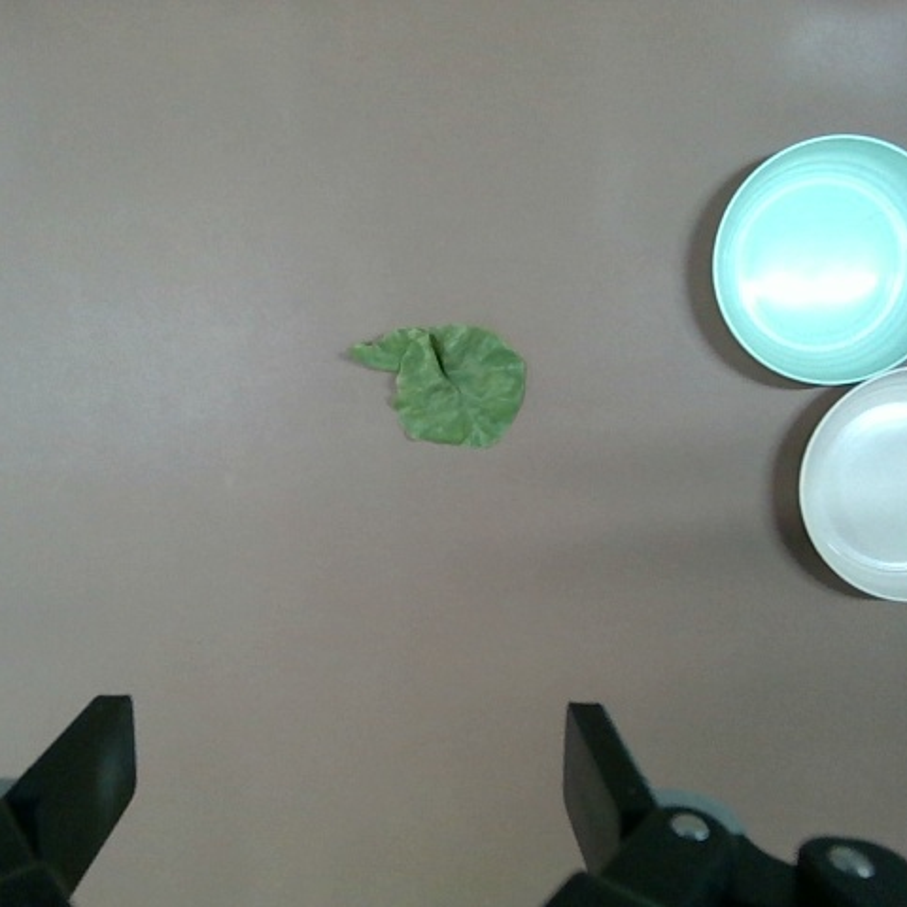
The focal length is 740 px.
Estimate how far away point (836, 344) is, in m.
0.611
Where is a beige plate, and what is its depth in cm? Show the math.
Pixel: (906, 482)
Endpoints: (896, 369), (896, 601)
Size in the image = 601 − 369 = 232 px
True size ≈ 19.6 cm
Distance = focal length × true size ÷ size in the image = 740 × 19.6 ÷ 232 = 62.5 cm
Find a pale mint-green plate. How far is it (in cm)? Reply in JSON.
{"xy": [839, 256], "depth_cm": 60.7}
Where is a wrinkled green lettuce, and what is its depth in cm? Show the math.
Pixel: (448, 384)
Endpoints: (438, 327), (438, 443)
Size in the image = 443 − 327 = 116 px
True size ≈ 9.8 cm
Distance = focal length × true size ÷ size in the image = 740 × 9.8 ÷ 116 = 62.5 cm
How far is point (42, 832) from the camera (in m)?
0.114
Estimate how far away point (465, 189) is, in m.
0.615
